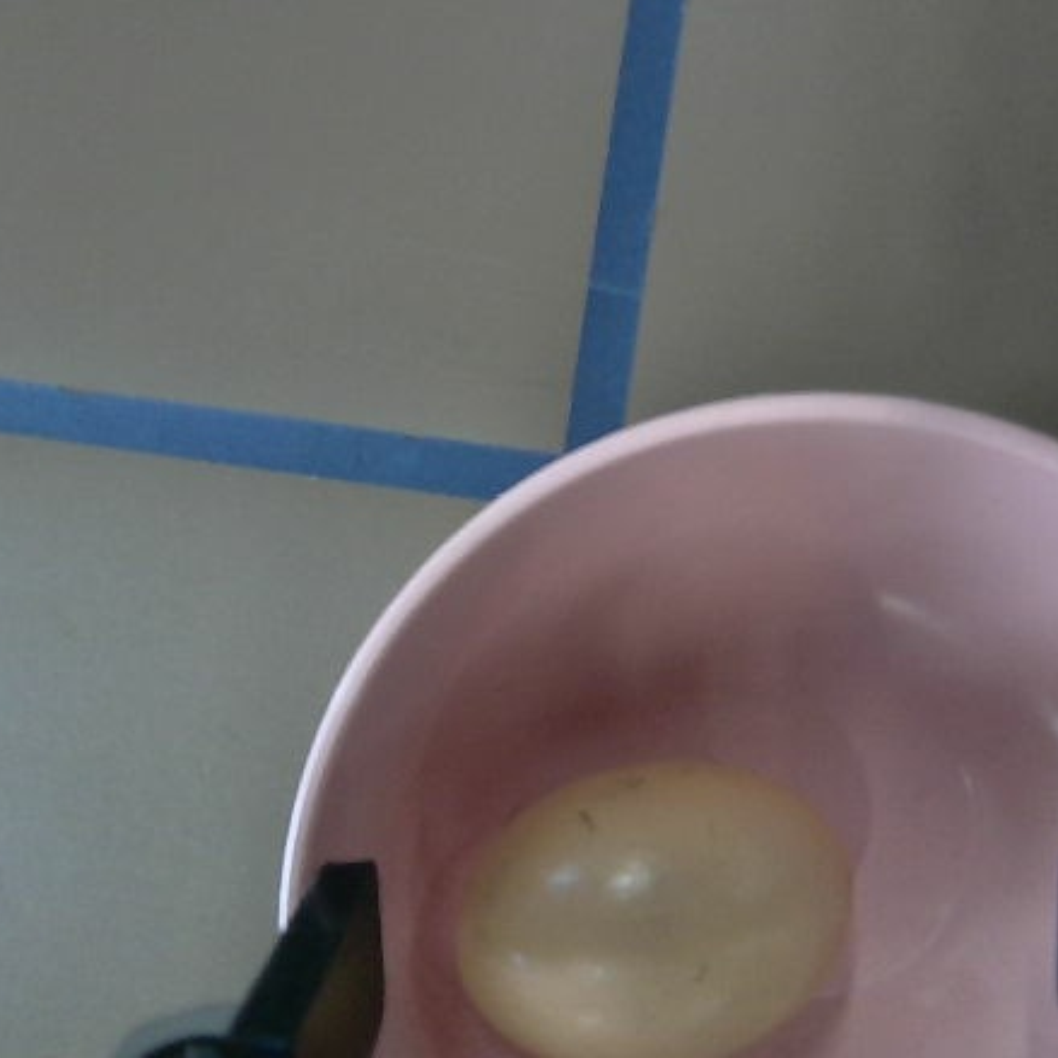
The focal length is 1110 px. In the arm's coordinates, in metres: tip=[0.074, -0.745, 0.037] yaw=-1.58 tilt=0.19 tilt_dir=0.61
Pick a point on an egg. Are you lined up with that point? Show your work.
Egg: pixel (656, 912)
Spot straight below the gripper: (709, 882)
Offset right in the image ~ -0.008 m
Offset up in the image ~ -0.004 m
Image right, in the arm's axes = (cos(yaw), sin(yaw)) = (cos(-1.58), sin(-1.58)) = (-0.009, -1.000)
Image up, in the arm's axes = (-sin(yaw), cos(yaw)) = (1.000, -0.009)
Move = offset right * image right + offset up * image up = -0.008 * (-0.009, -1.000) + (-0.004) * (1.000, -0.009) = (-0.004, 0.008) m
Target = tip + move = (0.074, -0.745) + (-0.004, 0.008) = (0.070, -0.737) m
Length of the move = sqrt((-0.004)**2 + 0.008**2) = 0.009 m
Lined up (within 0.02 m)? 0.009 < 0.02, so yes
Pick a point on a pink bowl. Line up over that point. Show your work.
Pink bowl: pixel (909, 610)
Spot straight below the gripper: (709, 882)
Offset right in the image ~ 0.032 m
Offset up in the image ~ 0.037 m
Image right, in the arm's axes = (cos(yaw), sin(yaw)) = (cos(-1.58), sin(-1.58)) = (-0.009, -1.000)
Image up, in the arm's axes = (-sin(yaw), cos(yaw)) = (1.000, -0.009)
Move = offset right * image right + offset up * image up = 0.032 * (-0.009, -1.000) + 0.037 * (1.000, -0.009) = (0.037, -0.032) m
Target = tip + move = (0.074, -0.745) + (0.037, -0.032) = (0.111, -0.777) m
Length of the move = sqrt(0.037**2 + (-0.032)**2) = 0.049 m
Lined up before the move (within 0.02 m)? 0.049 >= 0.02, so no
